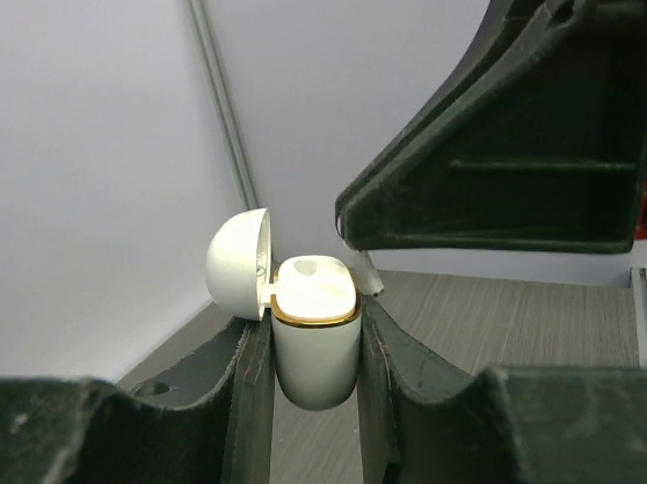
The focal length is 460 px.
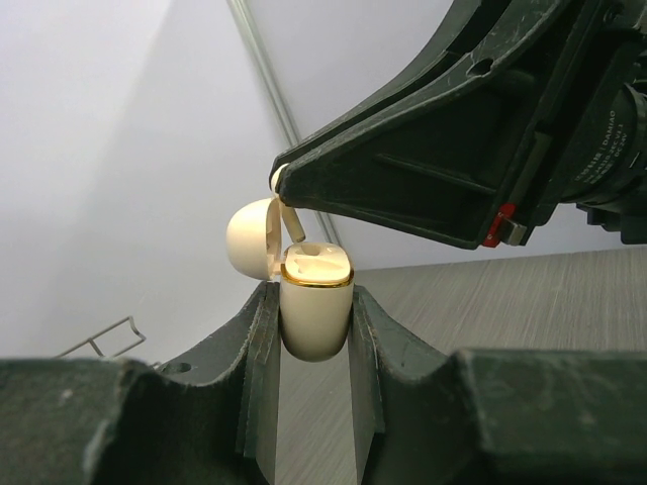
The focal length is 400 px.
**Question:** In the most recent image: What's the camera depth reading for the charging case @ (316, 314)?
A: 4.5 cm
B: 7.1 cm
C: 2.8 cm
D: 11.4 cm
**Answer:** D

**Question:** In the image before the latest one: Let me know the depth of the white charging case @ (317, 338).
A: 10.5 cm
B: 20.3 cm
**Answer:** A

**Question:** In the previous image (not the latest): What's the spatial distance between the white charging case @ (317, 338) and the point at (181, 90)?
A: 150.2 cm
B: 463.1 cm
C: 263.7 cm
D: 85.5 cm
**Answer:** D

